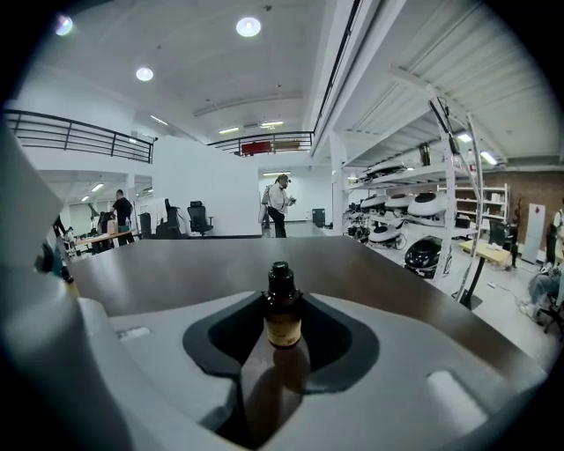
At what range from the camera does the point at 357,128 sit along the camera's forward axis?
7.626 feet

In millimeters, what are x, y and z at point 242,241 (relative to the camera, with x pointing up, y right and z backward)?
(-49, -166, -529)

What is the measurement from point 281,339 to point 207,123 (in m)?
8.93

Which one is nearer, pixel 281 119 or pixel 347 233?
pixel 347 233

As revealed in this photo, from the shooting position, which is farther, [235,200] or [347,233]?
[235,200]

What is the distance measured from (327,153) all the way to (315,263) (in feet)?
13.89

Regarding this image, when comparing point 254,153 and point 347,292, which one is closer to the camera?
point 347,292

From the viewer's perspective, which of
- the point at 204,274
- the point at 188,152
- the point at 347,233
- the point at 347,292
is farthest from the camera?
the point at 188,152

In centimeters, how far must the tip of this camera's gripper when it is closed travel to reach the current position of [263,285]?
13.4

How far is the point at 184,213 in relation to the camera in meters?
3.42

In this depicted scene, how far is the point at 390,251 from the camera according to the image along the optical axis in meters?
1.26

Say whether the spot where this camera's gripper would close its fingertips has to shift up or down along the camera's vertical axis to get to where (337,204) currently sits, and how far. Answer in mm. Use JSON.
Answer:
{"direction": "up", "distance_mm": 539}

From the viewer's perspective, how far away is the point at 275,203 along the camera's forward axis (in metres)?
2.80

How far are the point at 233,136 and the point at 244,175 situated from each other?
5604 millimetres

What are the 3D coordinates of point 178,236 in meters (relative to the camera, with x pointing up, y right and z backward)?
(-0.103, -1.642, -1.772)

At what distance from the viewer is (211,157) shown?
3.18 m

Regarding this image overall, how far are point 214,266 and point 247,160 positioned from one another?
365.7 centimetres

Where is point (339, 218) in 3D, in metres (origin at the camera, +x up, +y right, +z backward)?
(0.208, 1.058, -2.406)

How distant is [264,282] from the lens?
0.789 feet

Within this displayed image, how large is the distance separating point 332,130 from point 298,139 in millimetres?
3137

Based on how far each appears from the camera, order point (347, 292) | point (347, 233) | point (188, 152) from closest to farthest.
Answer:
point (347, 292) < point (347, 233) < point (188, 152)

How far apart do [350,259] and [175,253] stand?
562 millimetres

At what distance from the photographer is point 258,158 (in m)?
4.61

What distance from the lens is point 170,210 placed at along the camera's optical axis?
1.70m

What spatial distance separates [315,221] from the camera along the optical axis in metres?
5.82

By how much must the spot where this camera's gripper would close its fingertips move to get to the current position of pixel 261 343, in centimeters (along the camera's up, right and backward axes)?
(-6.8, -1.7, -0.9)

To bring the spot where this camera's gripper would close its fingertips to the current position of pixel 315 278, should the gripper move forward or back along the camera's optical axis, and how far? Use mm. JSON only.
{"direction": "forward", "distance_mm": 138}
